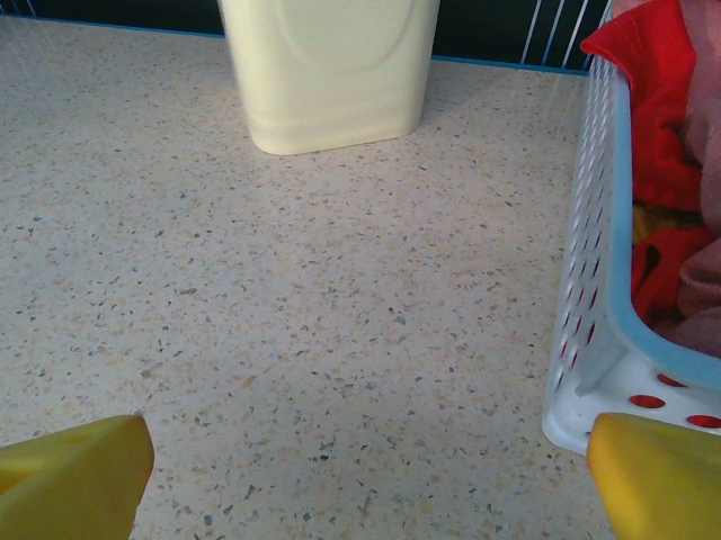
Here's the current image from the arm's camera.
Which one is closer to the lens, the spot at (234, 204) or the spot at (555, 36), in this image?
Answer:
The spot at (234, 204).
From where this photo was taken, how far away is the spot at (169, 228)?
Answer:
Approximately 237 millimeters.
Is the spot at (372, 219) nearer to the camera than the spot at (568, 155), or the other way round?
Answer:
The spot at (372, 219).
Work out how far the spot at (441, 55) is from the camera's viewpoint.
Answer:
Approximately 409 millimeters.
